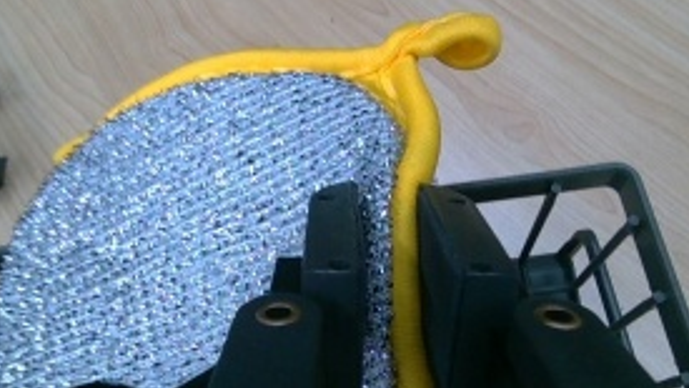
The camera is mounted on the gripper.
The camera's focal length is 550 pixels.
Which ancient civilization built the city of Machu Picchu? The Inca civilization
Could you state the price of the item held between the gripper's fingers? The price cannot be determined from the photo.
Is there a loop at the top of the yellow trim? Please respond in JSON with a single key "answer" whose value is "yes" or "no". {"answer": "yes"}
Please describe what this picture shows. The picture shows a black gripper holding the edge of a silvery, textured pad with yellow trim, with a dark rack-like object beside it on a light wood-grain surface.
please estimate depth for pixel (98, 296)
Use mm. 111 millimeters
